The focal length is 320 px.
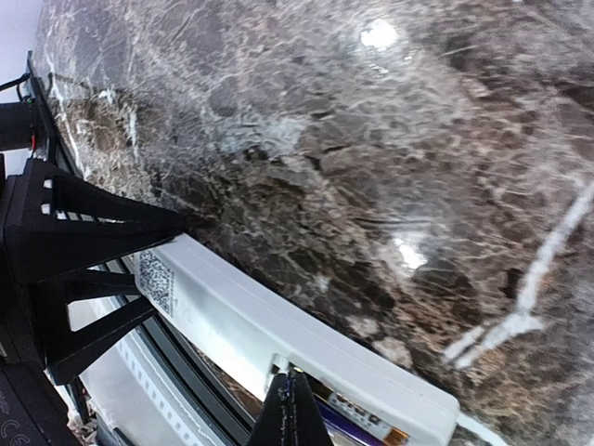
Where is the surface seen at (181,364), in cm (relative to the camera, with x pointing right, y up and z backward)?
(-6.8, -9.0, -18.2)

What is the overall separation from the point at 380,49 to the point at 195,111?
82 mm

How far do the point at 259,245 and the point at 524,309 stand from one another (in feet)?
0.30

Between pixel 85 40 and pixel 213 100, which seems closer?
pixel 213 100

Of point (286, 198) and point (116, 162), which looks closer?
point (286, 198)

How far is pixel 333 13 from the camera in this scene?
0.268 ft

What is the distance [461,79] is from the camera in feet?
0.22

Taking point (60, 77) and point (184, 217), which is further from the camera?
point (60, 77)

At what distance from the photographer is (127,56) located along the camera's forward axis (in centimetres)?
15.4

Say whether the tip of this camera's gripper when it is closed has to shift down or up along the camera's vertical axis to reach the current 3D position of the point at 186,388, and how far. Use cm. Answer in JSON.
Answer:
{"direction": "down", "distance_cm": 6.0}

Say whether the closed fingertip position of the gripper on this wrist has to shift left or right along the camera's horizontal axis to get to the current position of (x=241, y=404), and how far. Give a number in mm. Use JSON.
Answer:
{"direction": "left", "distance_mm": 26}

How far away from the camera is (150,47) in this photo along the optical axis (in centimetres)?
13.9

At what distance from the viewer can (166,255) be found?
124 mm

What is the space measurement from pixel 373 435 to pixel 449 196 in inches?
2.90

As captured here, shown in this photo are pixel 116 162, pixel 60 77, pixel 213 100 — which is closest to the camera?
pixel 213 100

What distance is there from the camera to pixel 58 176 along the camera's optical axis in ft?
0.36

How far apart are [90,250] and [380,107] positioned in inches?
4.18

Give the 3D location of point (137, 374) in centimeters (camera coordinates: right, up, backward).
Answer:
(-13.2, -13.2, -23.5)

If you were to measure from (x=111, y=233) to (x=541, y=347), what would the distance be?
0.475 feet

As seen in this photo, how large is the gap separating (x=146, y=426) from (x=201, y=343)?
267 millimetres

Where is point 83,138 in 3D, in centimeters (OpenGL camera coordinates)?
(-16.5, 6.8, -21.4)

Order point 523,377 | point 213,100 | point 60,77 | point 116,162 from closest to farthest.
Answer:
point 523,377 → point 213,100 → point 116,162 → point 60,77

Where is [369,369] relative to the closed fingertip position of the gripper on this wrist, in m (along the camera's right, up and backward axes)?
(0.024, 0.008, 0.006)

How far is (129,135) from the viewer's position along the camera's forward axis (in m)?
0.16

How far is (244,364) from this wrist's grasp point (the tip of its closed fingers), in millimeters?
21

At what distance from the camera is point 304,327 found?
0.10 m

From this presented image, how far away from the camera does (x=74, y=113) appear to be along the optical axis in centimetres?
22.3
